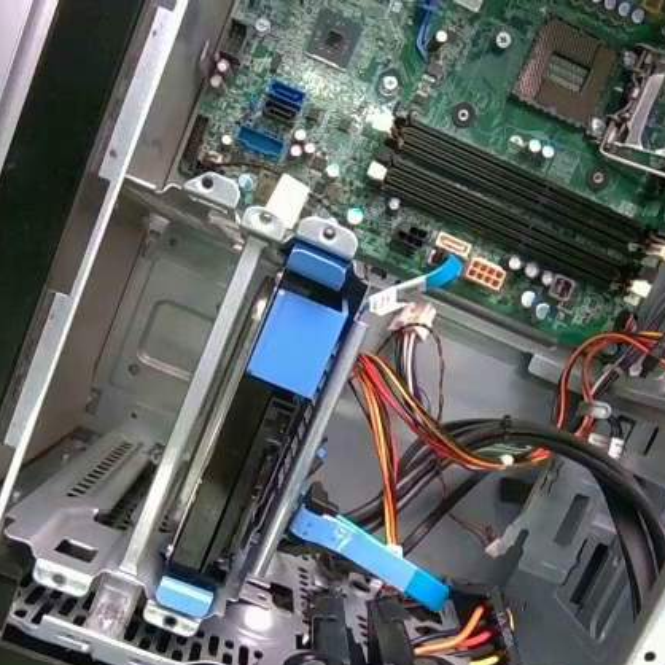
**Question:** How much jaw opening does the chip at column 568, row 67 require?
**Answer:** 1.6 inches.

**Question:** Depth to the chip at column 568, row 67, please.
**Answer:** 12.1 inches.

